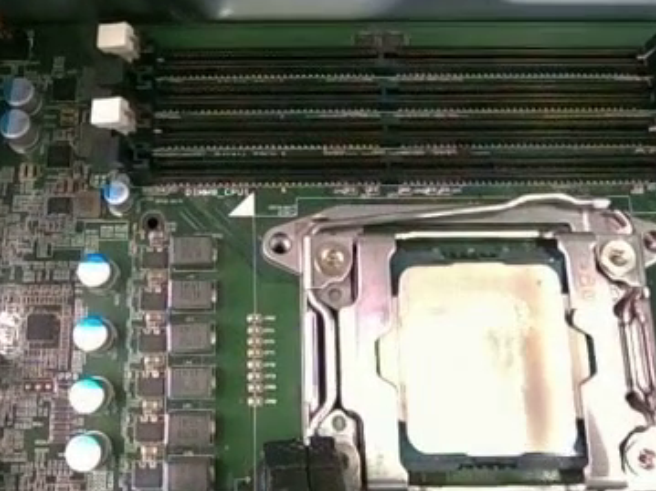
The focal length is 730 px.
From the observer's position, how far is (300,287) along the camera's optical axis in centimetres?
17.8

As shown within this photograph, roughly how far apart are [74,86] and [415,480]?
0.130m

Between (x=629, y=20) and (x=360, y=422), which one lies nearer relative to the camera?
(x=360, y=422)

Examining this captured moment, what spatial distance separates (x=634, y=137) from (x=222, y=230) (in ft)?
0.357

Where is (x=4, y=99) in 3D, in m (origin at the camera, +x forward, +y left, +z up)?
(0.183, 0.086, 0.039)

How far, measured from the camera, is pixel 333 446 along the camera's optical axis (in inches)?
6.48

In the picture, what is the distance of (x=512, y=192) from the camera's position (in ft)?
0.620

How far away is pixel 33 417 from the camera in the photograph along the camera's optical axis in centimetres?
16.8

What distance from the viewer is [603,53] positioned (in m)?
0.197

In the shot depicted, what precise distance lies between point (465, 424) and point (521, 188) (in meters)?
0.061

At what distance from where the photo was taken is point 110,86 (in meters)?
0.169

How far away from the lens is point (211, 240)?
17.5 centimetres

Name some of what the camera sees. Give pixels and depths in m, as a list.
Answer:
- cpu (488, 360): 0.173 m

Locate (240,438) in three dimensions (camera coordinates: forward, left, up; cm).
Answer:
(17.1, 2.1, -4.5)

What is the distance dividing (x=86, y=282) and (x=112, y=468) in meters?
0.043

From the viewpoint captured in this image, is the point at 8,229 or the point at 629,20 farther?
the point at 629,20

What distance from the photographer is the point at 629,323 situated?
7.10 inches
